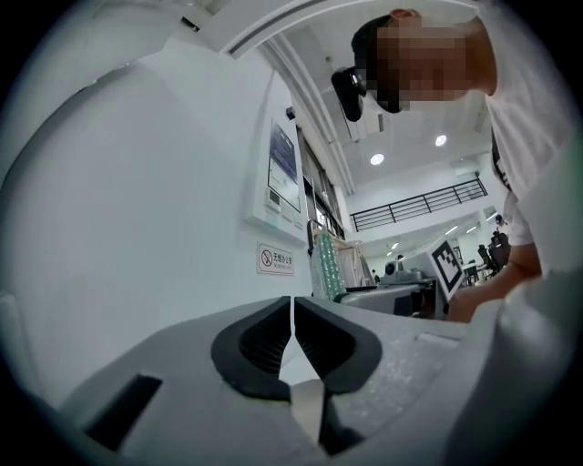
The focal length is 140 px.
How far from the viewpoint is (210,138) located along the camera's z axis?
0.394m

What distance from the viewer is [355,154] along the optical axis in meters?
4.720

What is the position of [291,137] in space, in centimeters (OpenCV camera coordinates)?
(-0.5, -80.3, 106.1)

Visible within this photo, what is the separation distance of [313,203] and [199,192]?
1.891m

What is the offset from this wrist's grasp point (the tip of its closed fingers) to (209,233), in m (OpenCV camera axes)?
(-0.234, -0.045, 0.239)

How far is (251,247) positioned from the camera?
478 mm

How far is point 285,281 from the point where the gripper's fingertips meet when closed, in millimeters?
513

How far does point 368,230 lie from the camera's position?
17.252 feet

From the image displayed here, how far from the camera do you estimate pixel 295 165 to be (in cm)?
95.8

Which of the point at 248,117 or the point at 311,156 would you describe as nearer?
the point at 248,117

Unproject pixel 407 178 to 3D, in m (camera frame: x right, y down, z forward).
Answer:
(5.224, -2.328, 4.902)

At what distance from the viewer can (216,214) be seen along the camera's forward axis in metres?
0.380

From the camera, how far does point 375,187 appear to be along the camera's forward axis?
555.1 centimetres

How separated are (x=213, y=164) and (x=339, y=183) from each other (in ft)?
17.821

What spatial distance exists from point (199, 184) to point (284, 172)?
511mm

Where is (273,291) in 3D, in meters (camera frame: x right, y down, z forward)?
(-0.070, 0.240, 0.508)

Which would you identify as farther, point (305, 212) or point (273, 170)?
point (305, 212)

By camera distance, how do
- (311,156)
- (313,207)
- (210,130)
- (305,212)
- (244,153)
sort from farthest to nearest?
1. (311,156)
2. (313,207)
3. (305,212)
4. (244,153)
5. (210,130)

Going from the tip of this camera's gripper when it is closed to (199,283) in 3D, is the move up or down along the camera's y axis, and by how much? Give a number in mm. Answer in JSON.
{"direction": "down", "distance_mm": 78}

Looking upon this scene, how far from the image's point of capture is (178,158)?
0.947 ft

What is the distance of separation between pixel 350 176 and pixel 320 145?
86.79 inches

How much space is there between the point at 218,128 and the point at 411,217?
6573mm

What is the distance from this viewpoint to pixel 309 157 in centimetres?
359.7

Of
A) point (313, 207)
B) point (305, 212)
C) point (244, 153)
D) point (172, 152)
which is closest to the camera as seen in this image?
point (172, 152)

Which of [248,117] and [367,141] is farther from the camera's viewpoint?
[367,141]

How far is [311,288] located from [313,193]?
1.711 meters

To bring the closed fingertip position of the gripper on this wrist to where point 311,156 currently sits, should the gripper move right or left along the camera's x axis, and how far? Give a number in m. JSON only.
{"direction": "right", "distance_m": 0.576}
